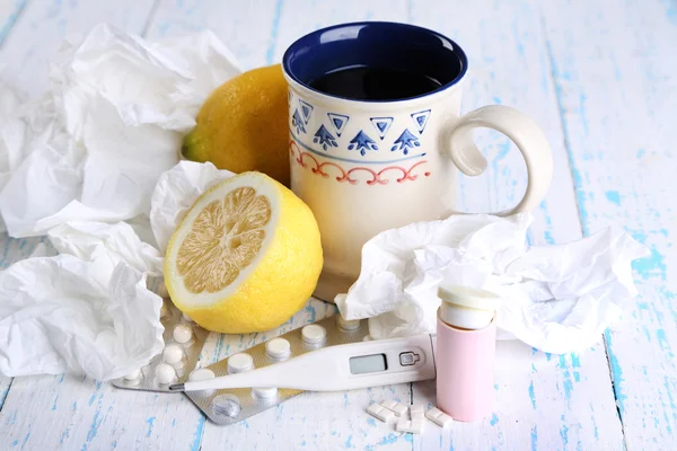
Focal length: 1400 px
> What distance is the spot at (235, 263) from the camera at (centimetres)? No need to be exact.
roughly 63cm
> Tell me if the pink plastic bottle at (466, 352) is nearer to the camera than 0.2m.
no
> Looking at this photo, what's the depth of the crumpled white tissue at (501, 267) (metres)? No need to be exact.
roughly 0.66m
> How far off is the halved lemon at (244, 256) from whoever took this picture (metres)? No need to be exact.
roughly 0.63m
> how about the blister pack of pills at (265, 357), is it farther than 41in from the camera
no
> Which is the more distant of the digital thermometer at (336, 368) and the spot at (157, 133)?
the spot at (157, 133)
